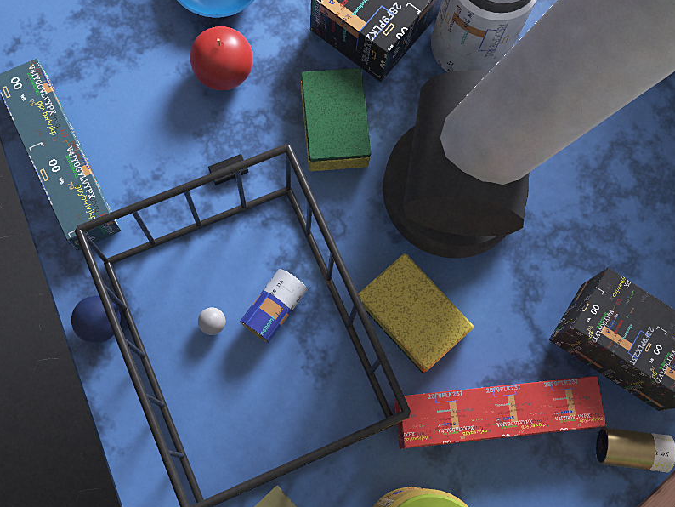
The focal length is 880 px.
**Find the depth of the box at (501, 412).
[A] 0.77 m [B] 1.17 m**
[A]

**Need to know if point (426, 84) is further from the camera than point (218, 11).
[A] Yes [B] No**
[B]

**depth of the sponge at (414, 313)
[A] 1.61 m [B] 0.40 m [C] 0.20 m [D] 0.80 m**
[D]

**How far does the camera sit from the battery at (274, 305)?
[A] 0.54 m [B] 0.79 m [C] 0.25 m [D] 0.36 m**
[B]

